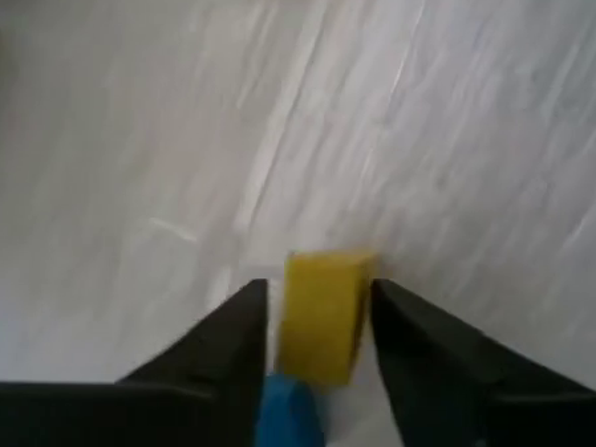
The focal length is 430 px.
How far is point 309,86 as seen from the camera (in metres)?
0.165

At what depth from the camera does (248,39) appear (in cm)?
16.9

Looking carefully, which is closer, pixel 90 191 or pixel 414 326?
pixel 414 326

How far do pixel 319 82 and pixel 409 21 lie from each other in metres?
0.039

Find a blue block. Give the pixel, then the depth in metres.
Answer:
(290, 409), 0.138 metres

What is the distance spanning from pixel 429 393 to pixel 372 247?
0.090 metres

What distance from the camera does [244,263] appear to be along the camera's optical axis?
16.6 cm

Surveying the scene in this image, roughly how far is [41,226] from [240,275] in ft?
0.303

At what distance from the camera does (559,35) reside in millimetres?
154

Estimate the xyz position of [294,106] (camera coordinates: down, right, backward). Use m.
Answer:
(-0.045, -0.002, -0.166)

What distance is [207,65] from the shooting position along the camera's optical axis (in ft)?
0.561

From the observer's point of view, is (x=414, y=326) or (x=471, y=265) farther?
(x=471, y=265)

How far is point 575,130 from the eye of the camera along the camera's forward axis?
152mm

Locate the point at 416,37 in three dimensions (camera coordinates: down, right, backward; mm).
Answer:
(-68, 43, -160)

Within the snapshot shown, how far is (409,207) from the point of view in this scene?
158 millimetres

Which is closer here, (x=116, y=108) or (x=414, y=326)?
(x=414, y=326)

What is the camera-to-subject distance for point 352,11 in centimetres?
16.4

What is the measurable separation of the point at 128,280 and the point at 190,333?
0.366ft
